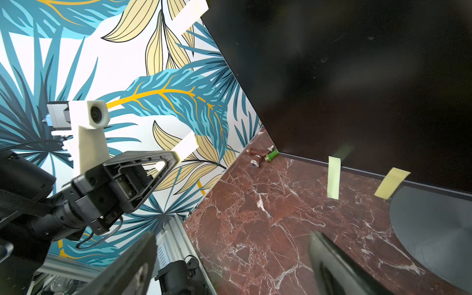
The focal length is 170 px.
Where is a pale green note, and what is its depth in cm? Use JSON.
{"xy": [333, 177], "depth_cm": 30.8}
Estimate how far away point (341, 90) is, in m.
0.195
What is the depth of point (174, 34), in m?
0.525
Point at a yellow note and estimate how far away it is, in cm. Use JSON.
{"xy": [391, 183], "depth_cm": 26.6}
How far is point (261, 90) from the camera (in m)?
0.270
